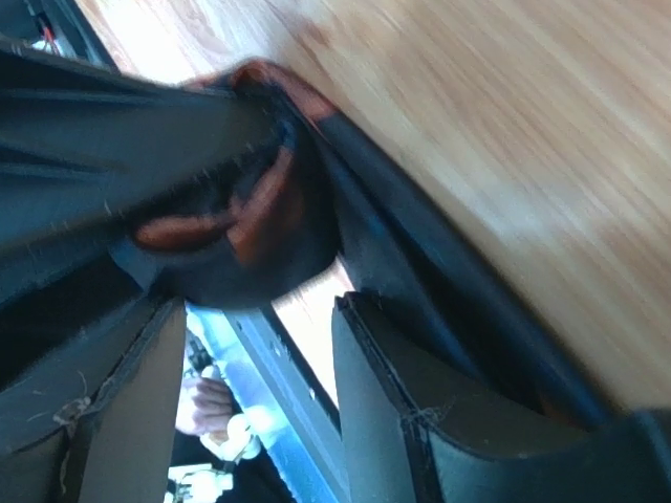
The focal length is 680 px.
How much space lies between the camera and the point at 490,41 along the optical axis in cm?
8.2

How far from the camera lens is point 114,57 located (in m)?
0.363

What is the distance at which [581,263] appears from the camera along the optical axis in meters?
0.090

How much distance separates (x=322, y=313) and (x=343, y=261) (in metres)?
0.082

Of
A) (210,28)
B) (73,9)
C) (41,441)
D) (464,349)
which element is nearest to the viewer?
(41,441)

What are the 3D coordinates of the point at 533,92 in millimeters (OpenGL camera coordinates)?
(22, 18, -80)

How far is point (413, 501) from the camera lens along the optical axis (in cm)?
7.1

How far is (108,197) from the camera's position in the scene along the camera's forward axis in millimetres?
130

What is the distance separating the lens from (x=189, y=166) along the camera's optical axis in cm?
13.3

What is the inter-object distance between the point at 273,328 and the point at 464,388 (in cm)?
25.6

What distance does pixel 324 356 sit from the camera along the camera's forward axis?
0.879 ft

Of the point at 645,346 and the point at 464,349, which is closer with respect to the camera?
the point at 645,346

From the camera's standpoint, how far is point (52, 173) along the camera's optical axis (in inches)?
5.30

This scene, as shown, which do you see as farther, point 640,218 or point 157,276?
point 157,276

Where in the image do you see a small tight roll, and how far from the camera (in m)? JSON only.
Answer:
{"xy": [240, 217], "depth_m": 0.132}

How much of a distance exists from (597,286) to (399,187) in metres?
0.040

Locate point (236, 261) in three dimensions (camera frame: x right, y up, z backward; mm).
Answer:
(-20, -2, -133)

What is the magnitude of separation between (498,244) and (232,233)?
51mm
